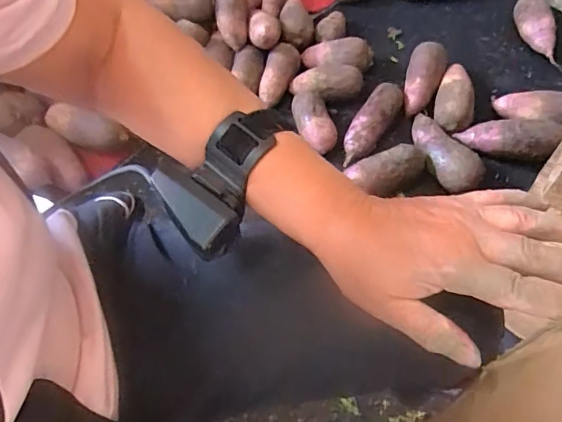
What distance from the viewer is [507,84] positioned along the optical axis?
1.027 metres

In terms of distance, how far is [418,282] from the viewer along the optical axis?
267mm

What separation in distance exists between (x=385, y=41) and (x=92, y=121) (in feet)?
2.094

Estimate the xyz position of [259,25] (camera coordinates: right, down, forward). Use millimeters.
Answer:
(-41, -356, 938)

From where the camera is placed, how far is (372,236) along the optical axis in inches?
11.22

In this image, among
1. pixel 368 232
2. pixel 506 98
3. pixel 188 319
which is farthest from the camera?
pixel 506 98

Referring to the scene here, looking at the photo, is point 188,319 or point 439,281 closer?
point 439,281

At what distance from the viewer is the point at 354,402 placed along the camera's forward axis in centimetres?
69.8

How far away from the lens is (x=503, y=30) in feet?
3.503

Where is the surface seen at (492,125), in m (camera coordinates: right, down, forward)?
(0.393, -0.159, 0.889)

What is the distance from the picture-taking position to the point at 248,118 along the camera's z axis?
1.029ft

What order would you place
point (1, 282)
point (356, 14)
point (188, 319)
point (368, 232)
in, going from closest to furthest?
1. point (1, 282)
2. point (368, 232)
3. point (188, 319)
4. point (356, 14)

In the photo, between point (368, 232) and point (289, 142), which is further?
point (289, 142)

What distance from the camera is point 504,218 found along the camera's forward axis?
10.97 inches

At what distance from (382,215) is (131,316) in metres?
0.211

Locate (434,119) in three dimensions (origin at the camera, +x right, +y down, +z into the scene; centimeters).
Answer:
(28.9, -17.2, 91.0)

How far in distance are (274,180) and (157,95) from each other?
94 millimetres

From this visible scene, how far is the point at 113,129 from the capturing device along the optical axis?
0.905 metres

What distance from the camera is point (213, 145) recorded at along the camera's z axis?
12.45 inches

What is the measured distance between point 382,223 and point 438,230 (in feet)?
0.106

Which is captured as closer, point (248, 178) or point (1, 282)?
point (1, 282)

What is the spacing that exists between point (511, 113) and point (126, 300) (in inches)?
32.06

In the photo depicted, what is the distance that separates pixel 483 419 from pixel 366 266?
122 mm
